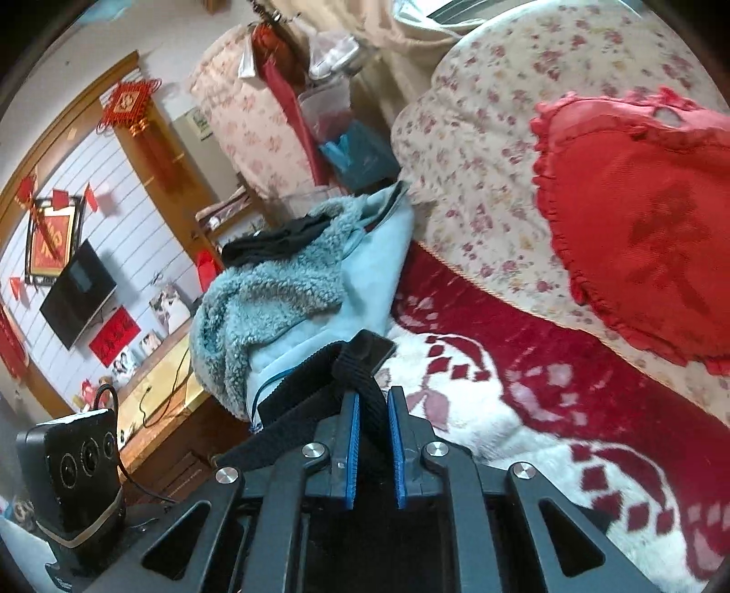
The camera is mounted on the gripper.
**Question:** What's the z-distance of the spot at (352,147) from the camera?
**Answer:** The spot at (352,147) sits about 0.790 metres away.

**Question:** is the spot at (269,202) behind the spot at (189,364) depth-wise
True or false?
**Answer:** true

**Question:** Relative to the camera, is the spot at (475,220) farther off than the spot at (303,301)? True or false?
**Answer:** true

**Question:** Work out how far the spot at (387,197) is from the camera's viewpoint.
**Answer:** Roughly 0.564 metres.

**Question:** I'd like the distance from the camera to the spot at (302,203).
**Answer:** Maybe 1.288 metres.

